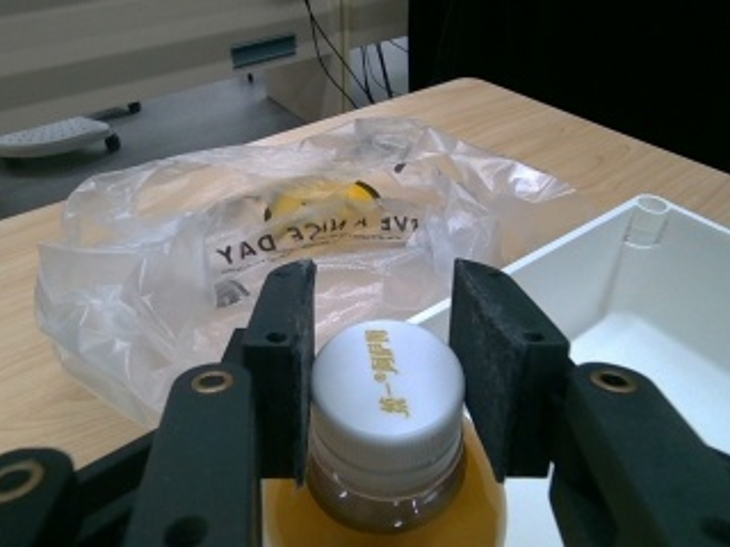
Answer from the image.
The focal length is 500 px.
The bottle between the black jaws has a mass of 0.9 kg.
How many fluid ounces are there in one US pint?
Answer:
16 US fluid ounces
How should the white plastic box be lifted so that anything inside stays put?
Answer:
Keep it level and support both sides
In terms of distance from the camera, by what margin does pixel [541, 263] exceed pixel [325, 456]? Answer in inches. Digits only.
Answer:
7.0
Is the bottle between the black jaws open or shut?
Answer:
The bottle is shut, with its lid on.
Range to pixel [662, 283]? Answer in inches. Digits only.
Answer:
12.2
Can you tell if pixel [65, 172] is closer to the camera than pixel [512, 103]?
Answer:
Nope
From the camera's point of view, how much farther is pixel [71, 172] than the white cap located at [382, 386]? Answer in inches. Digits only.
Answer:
61.1
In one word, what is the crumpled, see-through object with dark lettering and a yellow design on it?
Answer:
Bag
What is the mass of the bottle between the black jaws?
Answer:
0.9 kg
